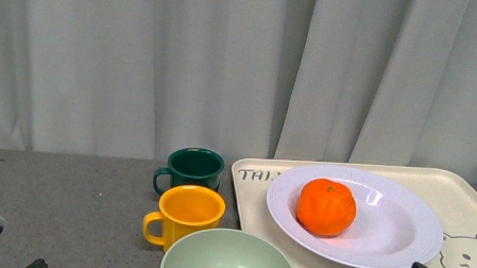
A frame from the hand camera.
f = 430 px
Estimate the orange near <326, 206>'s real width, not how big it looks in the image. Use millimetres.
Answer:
72 millimetres.
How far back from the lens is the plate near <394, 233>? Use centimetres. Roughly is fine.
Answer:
58 centimetres.
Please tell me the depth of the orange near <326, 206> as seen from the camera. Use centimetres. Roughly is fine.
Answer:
53 centimetres.
